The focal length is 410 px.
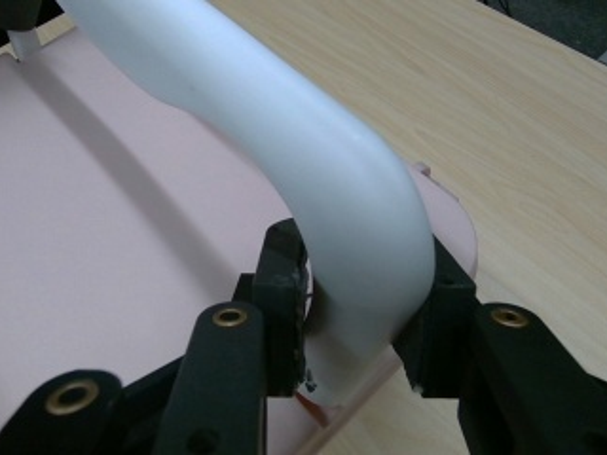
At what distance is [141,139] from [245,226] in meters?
0.06

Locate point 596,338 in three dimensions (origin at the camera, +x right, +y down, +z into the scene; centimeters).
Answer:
(18.4, 7.0, 25.4)

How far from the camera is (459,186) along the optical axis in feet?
1.02

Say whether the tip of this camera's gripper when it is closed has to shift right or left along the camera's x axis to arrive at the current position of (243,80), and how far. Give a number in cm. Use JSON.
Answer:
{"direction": "left", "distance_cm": 2.1}

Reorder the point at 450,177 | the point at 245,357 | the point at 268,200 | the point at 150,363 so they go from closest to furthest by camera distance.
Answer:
the point at 245,357
the point at 150,363
the point at 268,200
the point at 450,177

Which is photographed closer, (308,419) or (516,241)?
(308,419)

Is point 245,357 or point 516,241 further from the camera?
point 516,241

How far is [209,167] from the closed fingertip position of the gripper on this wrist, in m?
0.07

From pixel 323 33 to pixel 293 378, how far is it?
393 millimetres

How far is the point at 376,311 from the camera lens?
0.08 m

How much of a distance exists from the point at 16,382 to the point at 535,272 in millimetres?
288

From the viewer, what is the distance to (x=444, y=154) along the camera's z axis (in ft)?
1.07

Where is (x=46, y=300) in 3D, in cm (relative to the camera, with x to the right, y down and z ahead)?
(-8.2, 2.3, 13.0)

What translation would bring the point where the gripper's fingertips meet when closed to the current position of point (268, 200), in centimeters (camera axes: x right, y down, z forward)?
(-2.3, -1.8, 3.7)

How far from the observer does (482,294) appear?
27.1 centimetres

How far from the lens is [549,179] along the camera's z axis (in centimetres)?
30.9

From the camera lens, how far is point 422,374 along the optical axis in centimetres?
8.0

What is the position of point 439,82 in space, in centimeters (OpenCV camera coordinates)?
(12.0, -12.9, 36.3)

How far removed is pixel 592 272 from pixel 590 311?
0.03 metres

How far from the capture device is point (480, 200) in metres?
0.30

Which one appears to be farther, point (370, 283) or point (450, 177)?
point (450, 177)

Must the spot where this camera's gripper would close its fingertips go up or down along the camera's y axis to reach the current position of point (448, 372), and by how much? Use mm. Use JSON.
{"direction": "down", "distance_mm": 20}

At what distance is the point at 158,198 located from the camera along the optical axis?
0.16m

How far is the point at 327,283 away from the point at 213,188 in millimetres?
87

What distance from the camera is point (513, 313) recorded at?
0.07 m

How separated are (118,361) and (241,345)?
6.6 centimetres

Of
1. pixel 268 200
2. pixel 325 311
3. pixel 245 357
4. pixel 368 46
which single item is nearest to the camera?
pixel 245 357
